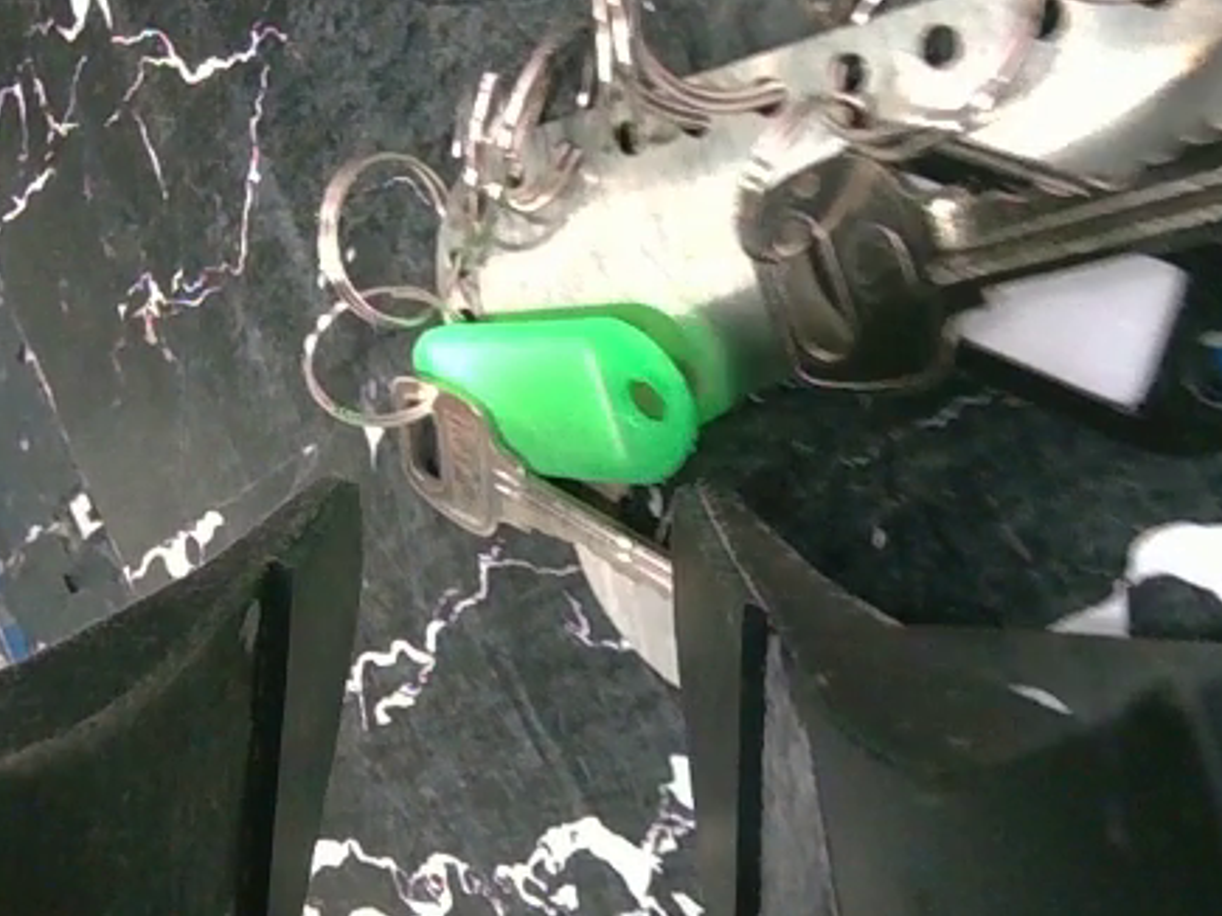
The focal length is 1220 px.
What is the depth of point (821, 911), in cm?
6.7
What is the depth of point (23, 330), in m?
0.26
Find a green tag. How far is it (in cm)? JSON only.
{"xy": [568, 375], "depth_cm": 14.9}
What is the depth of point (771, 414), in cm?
14.3
